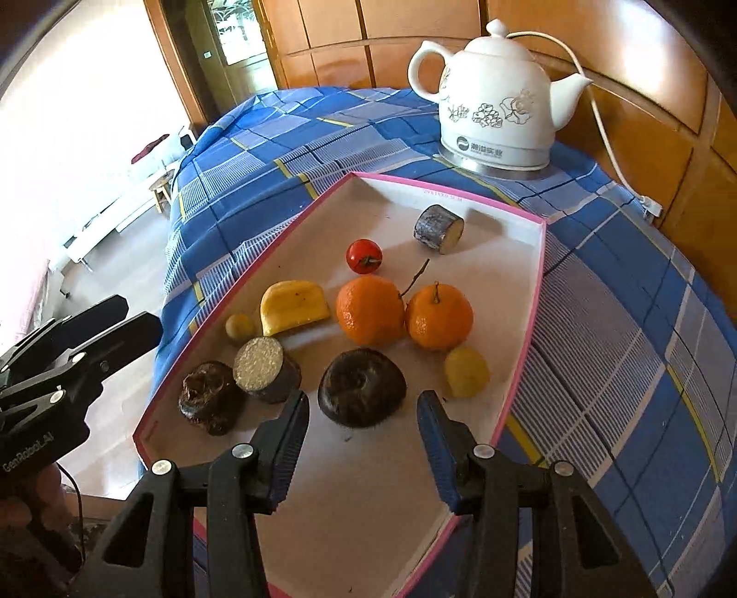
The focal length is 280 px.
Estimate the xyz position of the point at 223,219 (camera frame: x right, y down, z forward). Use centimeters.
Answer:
(-14.9, -11.0, 26.4)

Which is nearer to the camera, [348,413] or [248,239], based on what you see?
[348,413]

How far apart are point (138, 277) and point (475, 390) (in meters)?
1.770

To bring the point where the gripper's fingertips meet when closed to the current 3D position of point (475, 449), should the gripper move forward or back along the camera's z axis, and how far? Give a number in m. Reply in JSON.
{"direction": "back", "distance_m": 0.052}

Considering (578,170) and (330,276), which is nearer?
(330,276)

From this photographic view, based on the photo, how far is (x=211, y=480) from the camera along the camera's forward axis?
6.2cm

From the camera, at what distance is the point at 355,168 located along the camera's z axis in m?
0.308

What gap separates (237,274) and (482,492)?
0.222 m

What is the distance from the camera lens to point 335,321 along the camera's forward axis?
19.4 cm

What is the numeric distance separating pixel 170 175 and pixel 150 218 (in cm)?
41.6

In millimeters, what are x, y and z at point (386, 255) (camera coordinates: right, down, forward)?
(19, -53, 220)

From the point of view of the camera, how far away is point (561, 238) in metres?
0.207

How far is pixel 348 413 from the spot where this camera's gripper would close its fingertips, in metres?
0.013

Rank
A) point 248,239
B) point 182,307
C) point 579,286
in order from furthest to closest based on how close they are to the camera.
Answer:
point 248,239 → point 182,307 → point 579,286

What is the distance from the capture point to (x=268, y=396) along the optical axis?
0.155 metres

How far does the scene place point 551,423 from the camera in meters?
0.137

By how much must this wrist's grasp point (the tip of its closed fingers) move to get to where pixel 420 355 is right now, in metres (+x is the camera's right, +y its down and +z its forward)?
(0.035, -0.015, 0.041)

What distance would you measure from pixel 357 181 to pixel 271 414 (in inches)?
8.76

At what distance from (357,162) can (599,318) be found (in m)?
0.312

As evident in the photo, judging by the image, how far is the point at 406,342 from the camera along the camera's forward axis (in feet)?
0.578

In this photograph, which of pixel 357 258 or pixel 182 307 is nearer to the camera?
pixel 357 258

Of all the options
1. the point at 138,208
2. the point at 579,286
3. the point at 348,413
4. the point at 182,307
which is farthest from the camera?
the point at 138,208

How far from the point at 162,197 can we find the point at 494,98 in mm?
2158

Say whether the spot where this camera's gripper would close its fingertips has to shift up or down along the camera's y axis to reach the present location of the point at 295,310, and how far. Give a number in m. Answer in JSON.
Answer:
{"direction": "up", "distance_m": 0.043}

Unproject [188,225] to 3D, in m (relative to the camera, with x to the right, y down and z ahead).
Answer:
(-0.223, -0.123, 0.300)

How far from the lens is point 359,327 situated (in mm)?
157

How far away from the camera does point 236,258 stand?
253 mm
